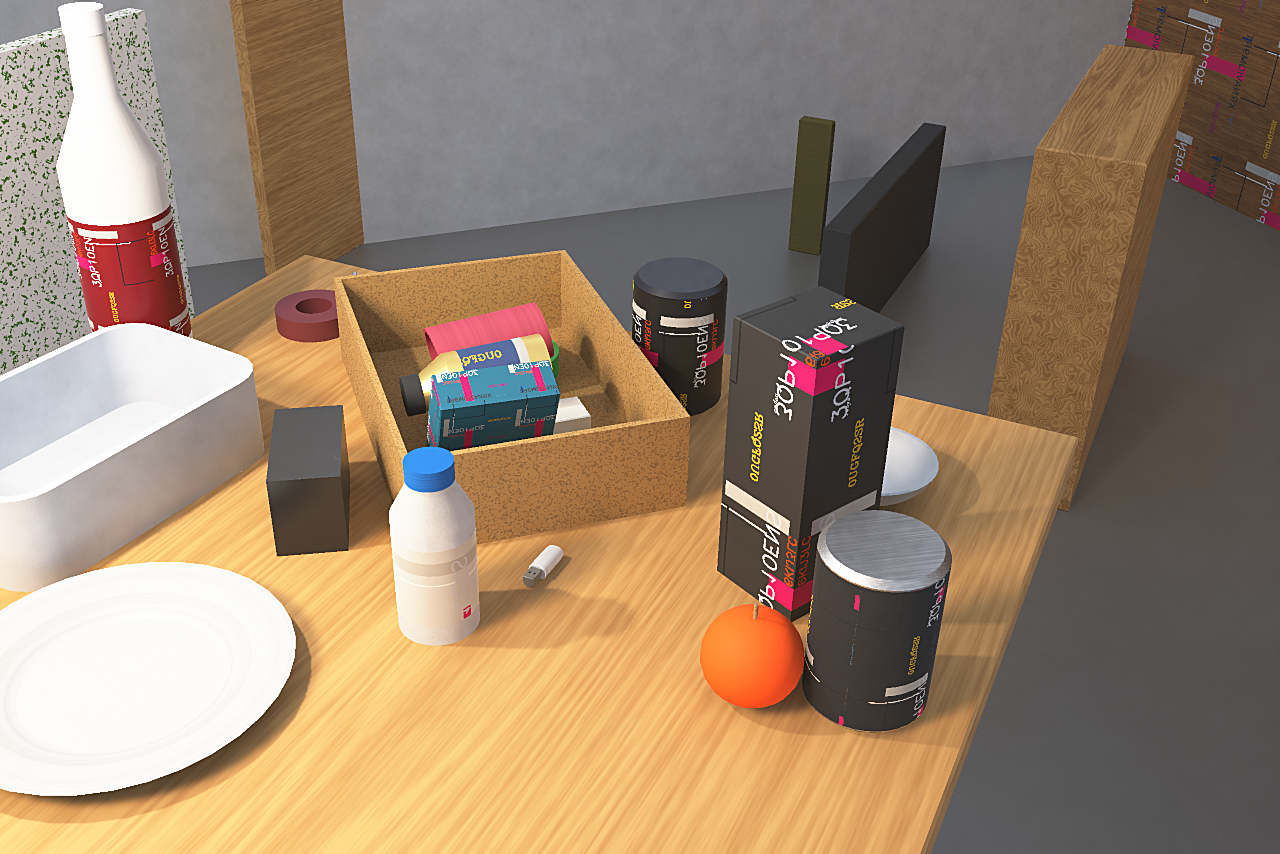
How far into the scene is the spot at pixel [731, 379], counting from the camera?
roughly 81.7 centimetres
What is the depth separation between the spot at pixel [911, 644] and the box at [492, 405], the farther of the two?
roughly 16.7 centimetres
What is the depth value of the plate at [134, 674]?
roughly 78.8 centimetres
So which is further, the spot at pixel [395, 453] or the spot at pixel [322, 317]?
the spot at pixel [322, 317]
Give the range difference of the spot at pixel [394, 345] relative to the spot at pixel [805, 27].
roughly -274.9 centimetres
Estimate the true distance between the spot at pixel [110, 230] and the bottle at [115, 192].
roughly 3.1 centimetres
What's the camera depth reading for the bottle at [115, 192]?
roughly 98.5 centimetres
